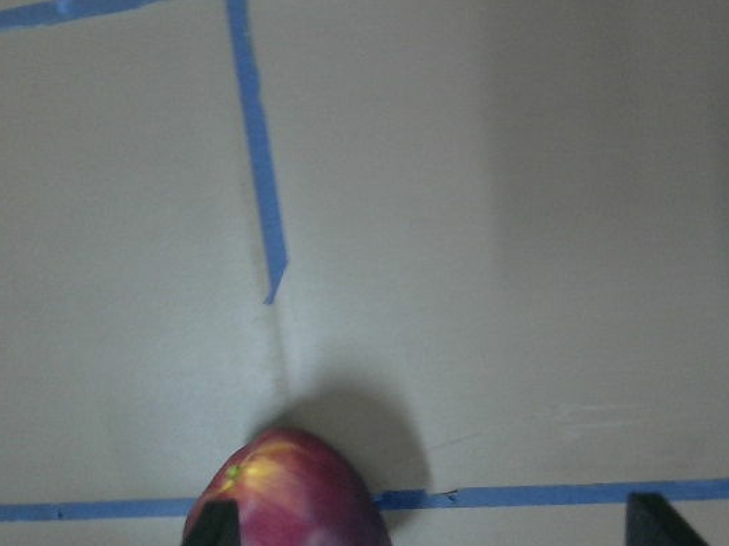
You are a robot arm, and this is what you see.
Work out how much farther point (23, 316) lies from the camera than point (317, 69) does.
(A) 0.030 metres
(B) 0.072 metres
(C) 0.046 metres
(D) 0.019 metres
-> C
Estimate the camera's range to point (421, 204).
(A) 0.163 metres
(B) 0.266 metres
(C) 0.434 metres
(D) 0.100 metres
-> B
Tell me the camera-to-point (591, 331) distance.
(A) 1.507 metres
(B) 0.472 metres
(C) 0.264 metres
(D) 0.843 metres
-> C
